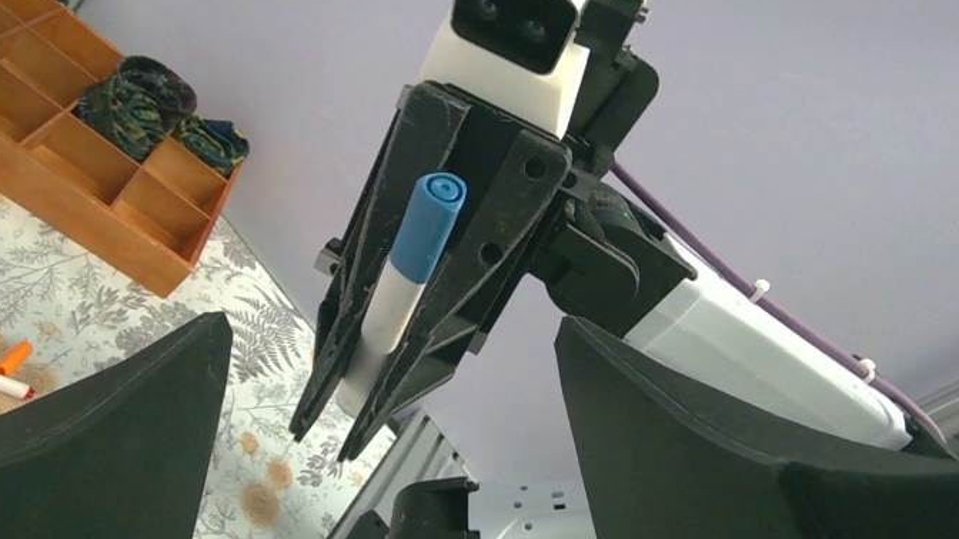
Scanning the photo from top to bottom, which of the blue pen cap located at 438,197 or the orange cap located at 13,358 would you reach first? The blue pen cap.
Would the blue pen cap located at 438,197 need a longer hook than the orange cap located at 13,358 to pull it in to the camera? No.
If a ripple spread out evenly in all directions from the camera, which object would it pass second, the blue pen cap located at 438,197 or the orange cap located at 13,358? The orange cap.
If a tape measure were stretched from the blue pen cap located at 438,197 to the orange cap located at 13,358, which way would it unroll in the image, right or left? Left.
